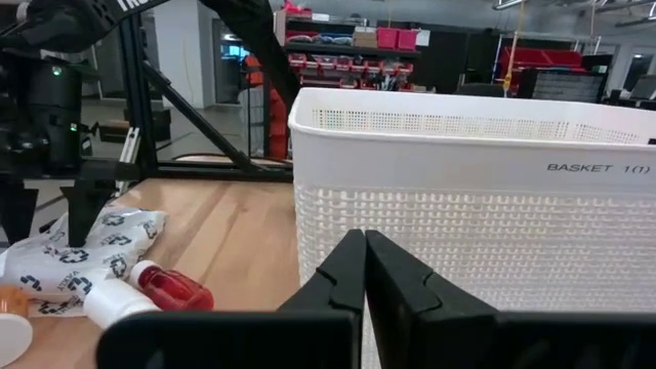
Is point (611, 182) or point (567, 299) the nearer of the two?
point (611, 182)

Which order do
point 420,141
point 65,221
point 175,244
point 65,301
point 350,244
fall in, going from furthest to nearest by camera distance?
point 175,244 → point 65,221 → point 65,301 → point 420,141 → point 350,244

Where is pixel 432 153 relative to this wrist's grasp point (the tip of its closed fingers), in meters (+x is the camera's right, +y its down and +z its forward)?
(0.032, -0.032, 0.029)

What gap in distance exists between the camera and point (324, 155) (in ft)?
0.463

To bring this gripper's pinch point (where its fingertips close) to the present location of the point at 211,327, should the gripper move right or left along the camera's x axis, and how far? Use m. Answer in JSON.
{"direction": "left", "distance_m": 0.023}

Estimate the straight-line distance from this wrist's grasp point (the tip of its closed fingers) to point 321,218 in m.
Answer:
0.048

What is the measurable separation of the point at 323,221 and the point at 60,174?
323mm

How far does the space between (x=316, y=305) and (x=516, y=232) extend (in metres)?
0.134

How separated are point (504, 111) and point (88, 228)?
50.6 centimetres

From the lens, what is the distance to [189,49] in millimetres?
4516

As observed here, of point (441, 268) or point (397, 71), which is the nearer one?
point (441, 268)

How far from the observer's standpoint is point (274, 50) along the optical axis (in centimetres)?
56.4

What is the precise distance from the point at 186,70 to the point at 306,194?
16.788ft

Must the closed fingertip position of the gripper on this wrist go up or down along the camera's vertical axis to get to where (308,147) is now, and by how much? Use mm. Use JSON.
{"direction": "up", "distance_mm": 35}

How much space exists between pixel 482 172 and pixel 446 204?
0.81 inches

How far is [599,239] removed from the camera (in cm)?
16.3

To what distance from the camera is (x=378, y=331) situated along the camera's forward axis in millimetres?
85

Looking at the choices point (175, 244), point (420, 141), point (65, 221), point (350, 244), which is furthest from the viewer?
point (175, 244)

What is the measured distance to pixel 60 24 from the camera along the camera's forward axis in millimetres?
317

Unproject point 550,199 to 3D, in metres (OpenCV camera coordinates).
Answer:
(0.101, 0.006, 0.151)

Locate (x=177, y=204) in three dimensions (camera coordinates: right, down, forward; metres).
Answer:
(-0.268, 0.032, 0.589)

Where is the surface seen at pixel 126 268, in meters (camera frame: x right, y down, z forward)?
(-0.220, 0.088, 0.358)

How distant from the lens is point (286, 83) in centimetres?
61.1

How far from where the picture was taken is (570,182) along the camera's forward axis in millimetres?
148

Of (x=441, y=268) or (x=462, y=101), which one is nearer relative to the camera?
(x=441, y=268)

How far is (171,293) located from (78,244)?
125mm

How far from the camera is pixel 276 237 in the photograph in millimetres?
502
